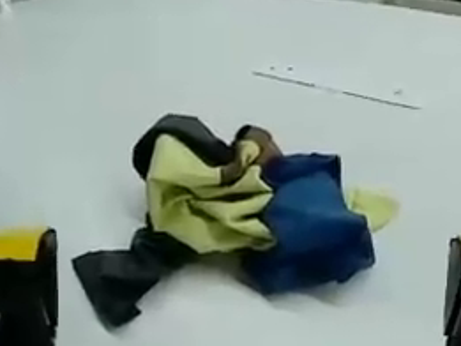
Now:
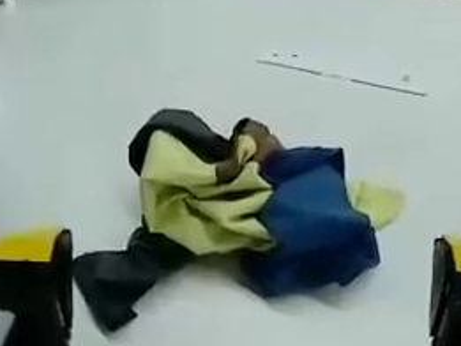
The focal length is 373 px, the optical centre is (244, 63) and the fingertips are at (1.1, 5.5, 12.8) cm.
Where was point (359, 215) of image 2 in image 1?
[357, 217]
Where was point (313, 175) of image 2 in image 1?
[310, 180]
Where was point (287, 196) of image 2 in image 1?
[286, 199]
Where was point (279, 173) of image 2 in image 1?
[279, 178]
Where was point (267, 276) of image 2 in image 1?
[268, 273]
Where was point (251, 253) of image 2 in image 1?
[252, 252]
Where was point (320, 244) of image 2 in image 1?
[317, 245]
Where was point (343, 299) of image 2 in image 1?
[340, 297]
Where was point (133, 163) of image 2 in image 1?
[137, 165]
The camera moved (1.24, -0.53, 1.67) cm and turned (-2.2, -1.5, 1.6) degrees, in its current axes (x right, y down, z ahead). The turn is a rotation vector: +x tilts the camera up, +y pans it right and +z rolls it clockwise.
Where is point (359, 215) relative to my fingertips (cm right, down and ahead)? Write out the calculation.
In image 1: (357, 217)
Lens distortion: significant, but it mostly cancels in the depth
Without the rotation = (357, 217) rotated by (2.2, 1.5, -1.6) degrees = (370, 198)
Parallax in y = 198 − 215 = -17 px
Pixels from centre = 198 − 63 = 135 px
Depth = (focal length × move down − pixels from centre × move ahead) ÷ parallax = (373 × (-0.53) − 135 × 1.67) ÷ (-17) = (-197.69 − 225.45) ÷ (-17) = -423.14 ÷ (-17) = 24.9 cm
Right of the camera ≈ 8.5 cm
Down from the camera ≈ 11.3 cm
From the fingertips = (right, down, depth) − fingertips = (8.5, 11.3, 24.9) − (1.1, 5.5, 12.8) = (7.4, 5.8, 12.1) cm
Between the fingers? no
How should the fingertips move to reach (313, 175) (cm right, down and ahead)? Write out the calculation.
In image 1: (310, 180)
Lens distortion: small
Without the rotation = (310, 180) rotated by (2.2, 1.5, -1.6) degrees = (322, 163)
Parallax in y = 163 − 175 = -12 px
Pixels from centre = 163 − 63 = 100 px
Depth = (focal length × move down − pixels from centre × move ahead) ÷ parallax = (373 × (-0.53) − 100 × 1.67) ÷ (-12) = (-197.69 − 167) ÷ (-12) = -364.69 ÷ (-12) = 30.4 cm
Right of the camera ≈ 5.9 cm
Down from the camera ≈ 9.6 cm
From the fingertips = (right, down, depth) − fingertips = (5.9, 9.6, 30.4) − (1.1, 5.5, 12.8) = (4.8, 4.1, 17.6) cm
Between the fingers? no
